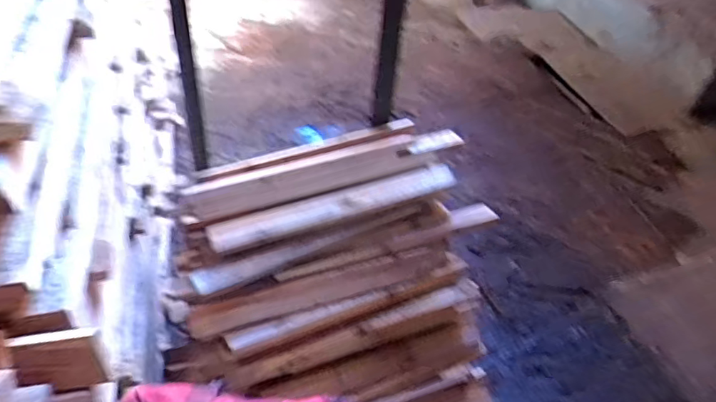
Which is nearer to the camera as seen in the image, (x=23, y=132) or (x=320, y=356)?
(x=23, y=132)

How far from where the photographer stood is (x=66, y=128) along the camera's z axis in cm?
63.1

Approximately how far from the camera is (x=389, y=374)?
1114 mm

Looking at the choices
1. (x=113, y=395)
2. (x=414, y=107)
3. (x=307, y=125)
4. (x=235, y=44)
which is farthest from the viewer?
(x=414, y=107)

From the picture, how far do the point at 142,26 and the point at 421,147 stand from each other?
0.81 metres

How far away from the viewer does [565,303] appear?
70.00 inches

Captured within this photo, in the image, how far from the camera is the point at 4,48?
504 mm

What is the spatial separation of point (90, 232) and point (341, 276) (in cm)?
50.3

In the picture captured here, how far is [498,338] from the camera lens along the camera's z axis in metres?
1.62

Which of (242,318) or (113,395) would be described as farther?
(242,318)

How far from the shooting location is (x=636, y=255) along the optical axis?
211.1 centimetres

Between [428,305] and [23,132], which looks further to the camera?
[428,305]

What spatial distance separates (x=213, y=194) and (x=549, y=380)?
3.813 feet

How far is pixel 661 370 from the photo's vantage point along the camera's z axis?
1704 mm

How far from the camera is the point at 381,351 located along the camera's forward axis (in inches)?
43.42

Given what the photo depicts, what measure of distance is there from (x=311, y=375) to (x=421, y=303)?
0.26m

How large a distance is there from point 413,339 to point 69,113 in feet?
2.54

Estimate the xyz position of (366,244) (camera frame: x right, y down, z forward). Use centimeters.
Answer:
(1.8, 8.7, 105.6)

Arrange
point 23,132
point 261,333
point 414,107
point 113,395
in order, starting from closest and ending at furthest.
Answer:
point 23,132 < point 113,395 < point 261,333 < point 414,107

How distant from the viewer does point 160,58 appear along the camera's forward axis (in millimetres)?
1460

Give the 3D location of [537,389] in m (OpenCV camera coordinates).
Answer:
(0.528, 0.555, 1.573)

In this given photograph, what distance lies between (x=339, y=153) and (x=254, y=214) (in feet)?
0.71

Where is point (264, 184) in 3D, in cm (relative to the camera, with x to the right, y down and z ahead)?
(-18.3, -3.3, 105.0)
